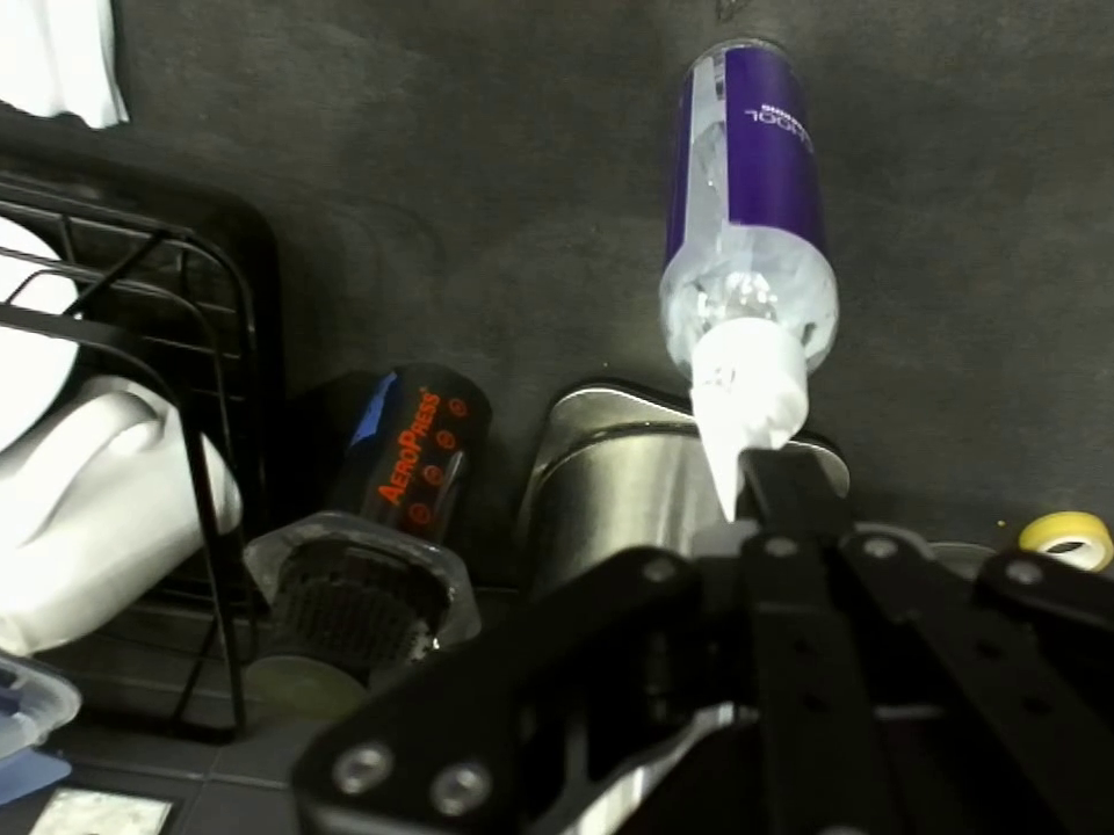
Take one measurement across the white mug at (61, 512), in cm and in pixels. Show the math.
True span ≈ 8.0 cm
Edge pixels: (10, 448), (132, 602)
Apparent span = √((132 - 10)² + (602 - 448)²) = 196 px
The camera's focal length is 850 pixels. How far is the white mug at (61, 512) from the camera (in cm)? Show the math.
Distance = focal length · true span / apparent span = 850 · 8.0 / 196 = 34.7 cm
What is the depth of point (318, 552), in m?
0.348
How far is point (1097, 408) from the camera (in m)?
0.412
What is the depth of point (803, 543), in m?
0.128
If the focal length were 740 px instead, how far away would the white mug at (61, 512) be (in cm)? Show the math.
Distance = focal length · true span / apparent span = 740 · 8.0 / 196 = 30.2 cm
